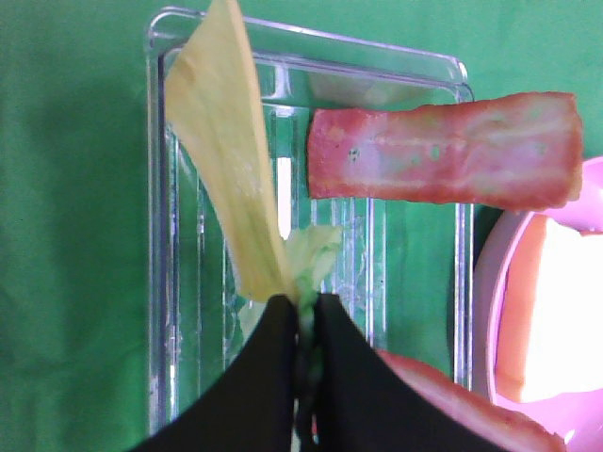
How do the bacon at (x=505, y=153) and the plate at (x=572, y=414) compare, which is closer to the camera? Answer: It looks like the bacon is nearer.
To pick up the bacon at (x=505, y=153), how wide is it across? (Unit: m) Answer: Roughly 0.042m.
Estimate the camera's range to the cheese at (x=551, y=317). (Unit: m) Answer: It's about 0.268m away.
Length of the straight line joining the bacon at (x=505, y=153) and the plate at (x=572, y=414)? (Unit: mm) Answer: About 236mm apart.
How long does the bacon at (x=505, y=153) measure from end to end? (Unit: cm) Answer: Approximately 10.8cm.
